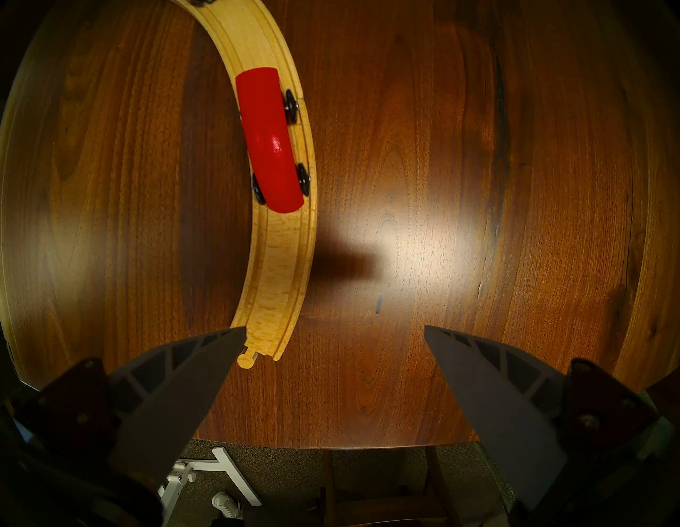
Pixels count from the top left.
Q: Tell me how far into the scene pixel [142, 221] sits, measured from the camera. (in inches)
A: 6.5 inches.
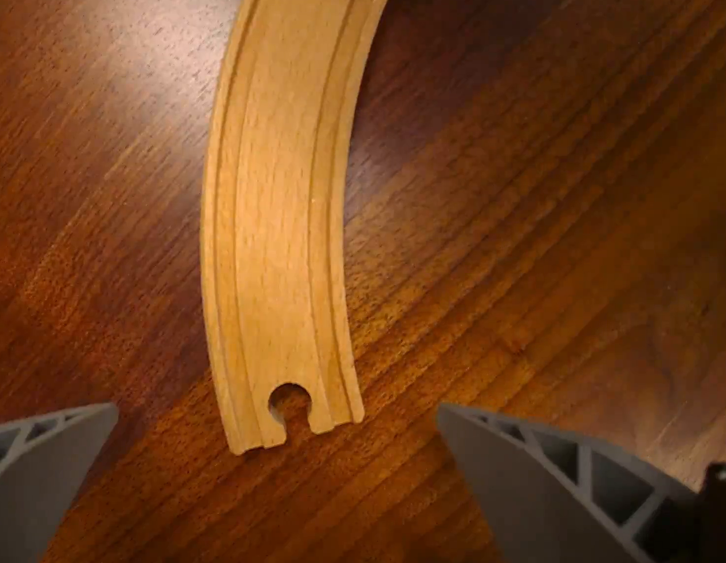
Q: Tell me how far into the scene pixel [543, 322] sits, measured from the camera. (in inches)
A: 6.2 inches.
